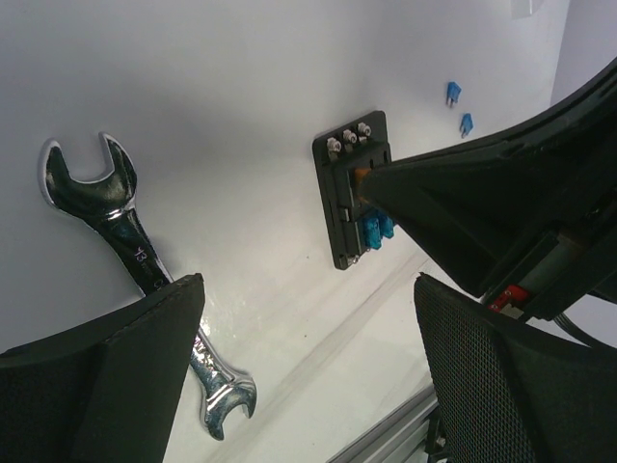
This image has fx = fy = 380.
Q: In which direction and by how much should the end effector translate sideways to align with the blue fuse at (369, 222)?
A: Approximately 4.3 cm to the right.
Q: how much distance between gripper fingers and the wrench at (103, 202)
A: The gap is 7.3 cm.
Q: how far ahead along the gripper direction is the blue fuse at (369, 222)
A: Around 6.7 cm to go.
